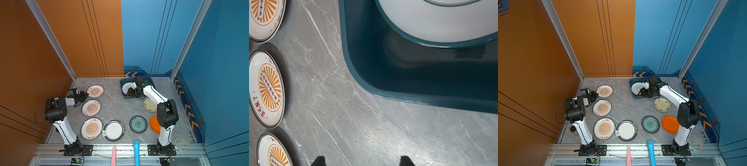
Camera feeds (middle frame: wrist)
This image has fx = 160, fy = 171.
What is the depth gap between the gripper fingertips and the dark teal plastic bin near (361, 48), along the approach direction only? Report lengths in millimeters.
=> approx. 105 millimeters
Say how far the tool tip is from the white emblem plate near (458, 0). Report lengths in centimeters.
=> approx. 16.2 centimeters
